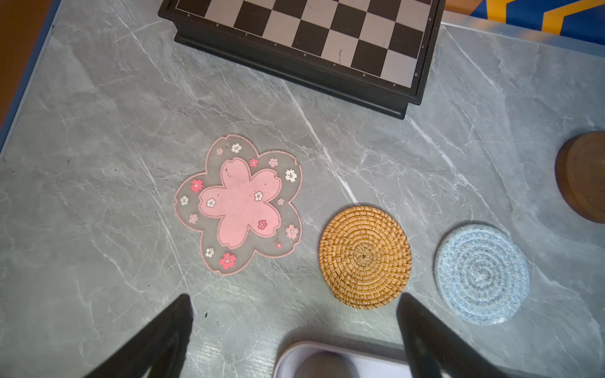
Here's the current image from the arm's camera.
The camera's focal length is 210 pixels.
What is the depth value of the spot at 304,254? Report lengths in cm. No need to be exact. 25 centimeters
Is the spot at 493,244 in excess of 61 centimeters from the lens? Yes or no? No
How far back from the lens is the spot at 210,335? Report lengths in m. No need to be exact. 0.23 meters
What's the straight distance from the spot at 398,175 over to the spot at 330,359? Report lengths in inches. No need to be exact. 8 inches
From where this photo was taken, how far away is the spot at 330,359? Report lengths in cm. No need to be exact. 22 centimeters
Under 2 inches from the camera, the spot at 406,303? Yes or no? No
